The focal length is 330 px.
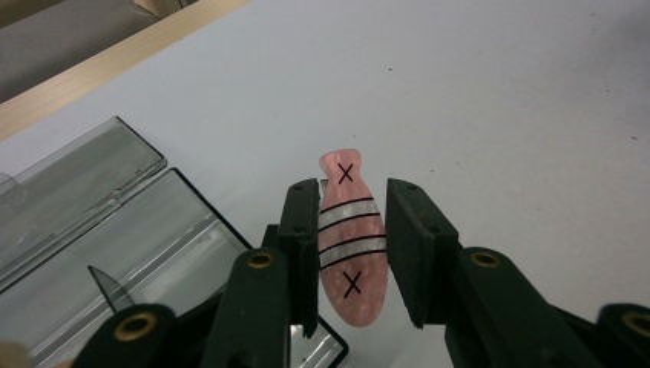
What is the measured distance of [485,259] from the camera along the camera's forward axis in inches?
2.78

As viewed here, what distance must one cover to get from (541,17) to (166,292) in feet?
1.208

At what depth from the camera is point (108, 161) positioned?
0.231m

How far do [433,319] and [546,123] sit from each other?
0.205 meters

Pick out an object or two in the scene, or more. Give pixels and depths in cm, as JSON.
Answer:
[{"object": "open case", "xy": [115, 230], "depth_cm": 18.9}, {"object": "hair clip", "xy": [351, 246], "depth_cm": 9.0}]

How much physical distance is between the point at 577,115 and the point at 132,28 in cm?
208.0

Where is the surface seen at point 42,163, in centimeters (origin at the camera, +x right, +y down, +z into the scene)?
(-20.9, -1.6, 24.3)

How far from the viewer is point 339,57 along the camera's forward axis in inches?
11.24

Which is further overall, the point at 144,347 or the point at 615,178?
the point at 615,178

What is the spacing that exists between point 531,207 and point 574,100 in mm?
103

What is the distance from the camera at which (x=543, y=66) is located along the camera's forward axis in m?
0.256

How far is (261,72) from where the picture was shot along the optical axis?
0.283 m

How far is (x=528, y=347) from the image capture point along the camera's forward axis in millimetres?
48

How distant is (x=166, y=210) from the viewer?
0.637ft

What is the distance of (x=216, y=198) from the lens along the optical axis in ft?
0.697

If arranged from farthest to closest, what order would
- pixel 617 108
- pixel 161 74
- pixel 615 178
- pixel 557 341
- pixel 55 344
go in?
1. pixel 161 74
2. pixel 617 108
3. pixel 615 178
4. pixel 55 344
5. pixel 557 341

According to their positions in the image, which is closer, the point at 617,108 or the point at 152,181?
the point at 152,181

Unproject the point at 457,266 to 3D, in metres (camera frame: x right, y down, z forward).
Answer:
(0.028, 0.017, 0.069)
